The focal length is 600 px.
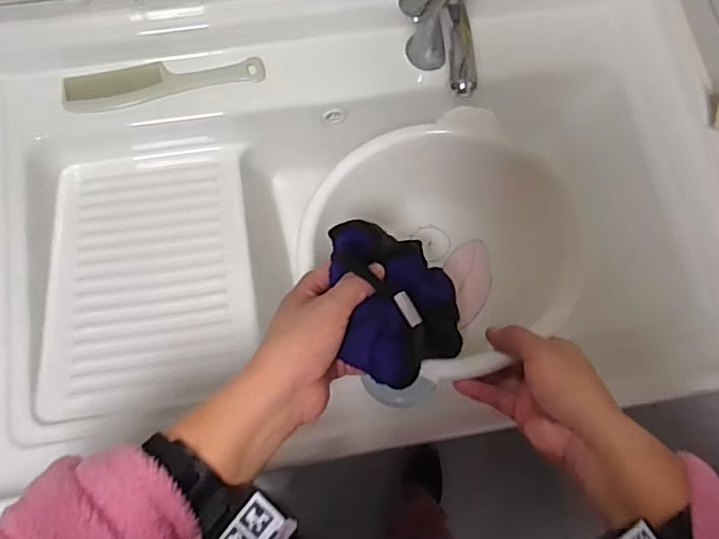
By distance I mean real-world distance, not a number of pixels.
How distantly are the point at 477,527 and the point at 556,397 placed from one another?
1053mm

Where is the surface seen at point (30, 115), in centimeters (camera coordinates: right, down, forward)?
(-36.3, -17.0, 65.5)

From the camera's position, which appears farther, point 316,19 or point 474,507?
point 474,507

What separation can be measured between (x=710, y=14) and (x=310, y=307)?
57.3 centimetres

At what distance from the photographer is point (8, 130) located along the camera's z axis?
2.092 ft

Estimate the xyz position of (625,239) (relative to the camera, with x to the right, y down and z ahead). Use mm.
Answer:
(300, -34, 680)

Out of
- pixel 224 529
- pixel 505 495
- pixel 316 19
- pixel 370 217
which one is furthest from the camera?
pixel 505 495

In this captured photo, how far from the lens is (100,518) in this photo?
31.2cm

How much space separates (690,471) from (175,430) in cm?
31.8

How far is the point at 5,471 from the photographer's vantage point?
0.54 m

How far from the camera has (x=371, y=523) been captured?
130.1 cm

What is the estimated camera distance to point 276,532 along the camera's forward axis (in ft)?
1.12

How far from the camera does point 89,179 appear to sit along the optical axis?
68.8 centimetres

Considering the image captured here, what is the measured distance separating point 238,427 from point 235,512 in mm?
49

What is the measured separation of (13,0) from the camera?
1.961 feet

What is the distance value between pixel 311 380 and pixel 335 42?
1.527 ft

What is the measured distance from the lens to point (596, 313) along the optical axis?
27.98 inches

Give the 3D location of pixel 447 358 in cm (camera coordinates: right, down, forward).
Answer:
(7.3, 7.4, 50.2)

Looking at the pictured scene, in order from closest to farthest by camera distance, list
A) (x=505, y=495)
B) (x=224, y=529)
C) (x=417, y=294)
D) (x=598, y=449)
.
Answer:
(x=224, y=529) < (x=598, y=449) < (x=417, y=294) < (x=505, y=495)

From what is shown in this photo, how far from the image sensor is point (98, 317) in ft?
2.00

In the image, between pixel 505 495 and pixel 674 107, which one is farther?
pixel 505 495

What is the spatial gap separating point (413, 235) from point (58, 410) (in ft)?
1.30

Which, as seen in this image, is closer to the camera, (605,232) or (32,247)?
(32,247)
